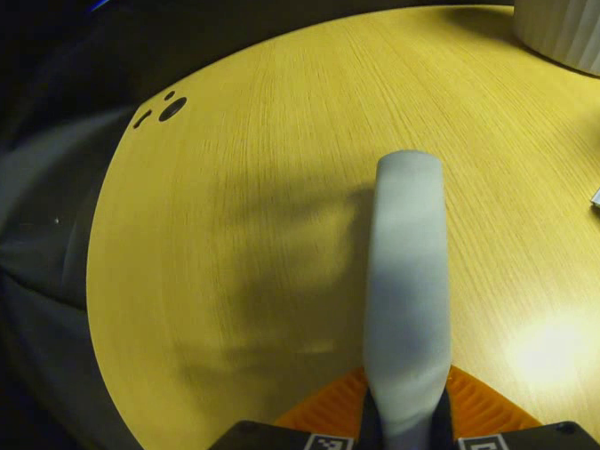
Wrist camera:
- range to the broom near (407,269): 10 centimetres
- the round wooden table near (261,205) distance from lens: 20 centimetres
- measured distance the broom near (407,269) to the point at (277,84): 26 centimetres
- the point at (352,31) depth estimate: 28 centimetres
- range to the point at (308,269): 17 centimetres
- farther one between the point at (277,84) and the point at (520,434): the point at (277,84)
- depth to the point at (433,380): 8 centimetres
